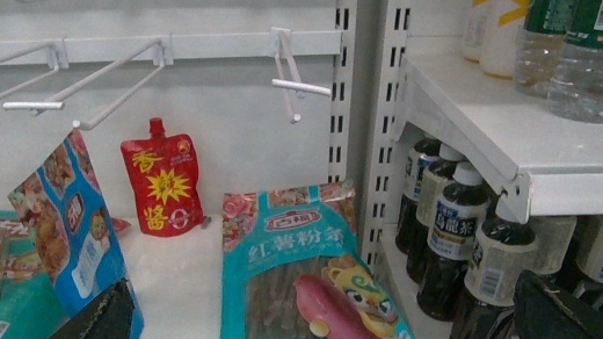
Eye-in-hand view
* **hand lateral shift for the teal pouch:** right: 3.8 centimetres
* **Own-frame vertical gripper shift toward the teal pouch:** down
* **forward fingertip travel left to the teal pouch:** 28.0 centimetres
